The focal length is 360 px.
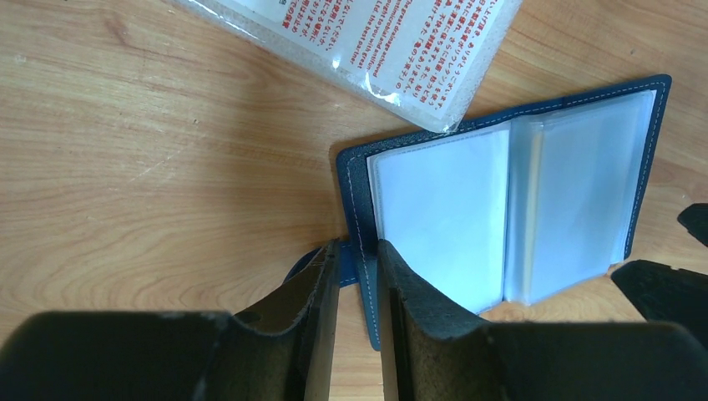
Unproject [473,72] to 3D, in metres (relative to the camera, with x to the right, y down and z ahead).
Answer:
(0.035, -0.040, 0.110)

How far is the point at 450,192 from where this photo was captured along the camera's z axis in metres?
0.15

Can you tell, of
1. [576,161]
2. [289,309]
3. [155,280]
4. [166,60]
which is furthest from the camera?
[576,161]

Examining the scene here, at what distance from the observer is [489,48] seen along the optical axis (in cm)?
10.8

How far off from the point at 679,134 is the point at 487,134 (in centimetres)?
12.4

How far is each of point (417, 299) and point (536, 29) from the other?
0.12m

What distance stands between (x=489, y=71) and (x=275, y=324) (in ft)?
0.41

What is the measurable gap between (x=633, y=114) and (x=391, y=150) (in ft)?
0.38

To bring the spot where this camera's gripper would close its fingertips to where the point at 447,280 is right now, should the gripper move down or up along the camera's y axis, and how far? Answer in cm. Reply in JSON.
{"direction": "down", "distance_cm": 1.9}

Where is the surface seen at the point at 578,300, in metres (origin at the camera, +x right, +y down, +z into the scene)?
(0.133, 0.059, 0.219)

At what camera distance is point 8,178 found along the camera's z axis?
0.11 meters

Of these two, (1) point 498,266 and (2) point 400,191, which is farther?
(1) point 498,266

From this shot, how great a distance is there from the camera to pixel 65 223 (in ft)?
0.39

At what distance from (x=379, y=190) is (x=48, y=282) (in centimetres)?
12.2

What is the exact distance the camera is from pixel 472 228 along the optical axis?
0.16 m

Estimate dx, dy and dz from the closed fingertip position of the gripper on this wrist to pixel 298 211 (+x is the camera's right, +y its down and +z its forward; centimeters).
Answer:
(-2.3, -1.4, -0.8)

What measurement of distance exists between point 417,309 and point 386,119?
8.1cm

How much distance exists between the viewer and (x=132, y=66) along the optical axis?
107mm

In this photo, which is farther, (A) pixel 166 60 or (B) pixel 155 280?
(B) pixel 155 280

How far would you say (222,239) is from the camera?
13.7 cm

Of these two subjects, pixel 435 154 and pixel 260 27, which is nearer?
pixel 260 27

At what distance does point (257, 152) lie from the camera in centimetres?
12.8

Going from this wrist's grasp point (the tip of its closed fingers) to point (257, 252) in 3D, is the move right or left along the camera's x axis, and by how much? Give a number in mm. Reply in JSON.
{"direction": "left", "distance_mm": 39}

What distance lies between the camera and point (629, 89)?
16.3cm

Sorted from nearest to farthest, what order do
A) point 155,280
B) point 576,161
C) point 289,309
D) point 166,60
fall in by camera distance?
point 289,309
point 166,60
point 155,280
point 576,161

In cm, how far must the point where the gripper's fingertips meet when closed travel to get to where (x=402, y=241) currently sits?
2.0

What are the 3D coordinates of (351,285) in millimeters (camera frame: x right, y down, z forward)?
(-4, 37, 163)
